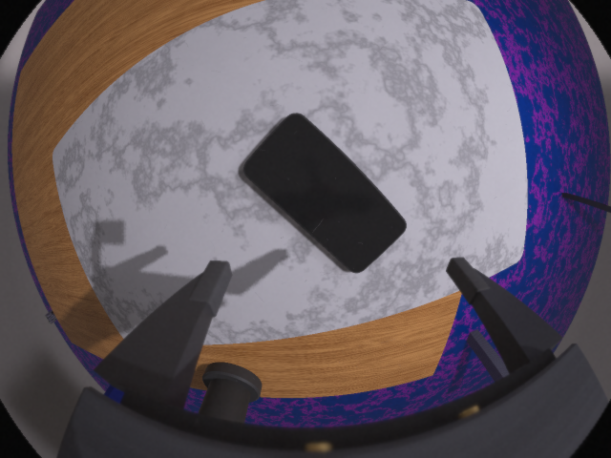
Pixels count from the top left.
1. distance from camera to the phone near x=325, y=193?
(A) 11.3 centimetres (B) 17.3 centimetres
B
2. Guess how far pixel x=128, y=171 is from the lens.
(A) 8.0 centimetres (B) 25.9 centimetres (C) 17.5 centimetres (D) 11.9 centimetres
C
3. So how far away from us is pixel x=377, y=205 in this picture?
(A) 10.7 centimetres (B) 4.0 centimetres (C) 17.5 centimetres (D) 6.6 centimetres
C
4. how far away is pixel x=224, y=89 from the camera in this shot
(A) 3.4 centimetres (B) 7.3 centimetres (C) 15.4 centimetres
C
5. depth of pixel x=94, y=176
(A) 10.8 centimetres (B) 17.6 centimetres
B
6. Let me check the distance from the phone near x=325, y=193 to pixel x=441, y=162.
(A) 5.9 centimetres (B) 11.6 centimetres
B
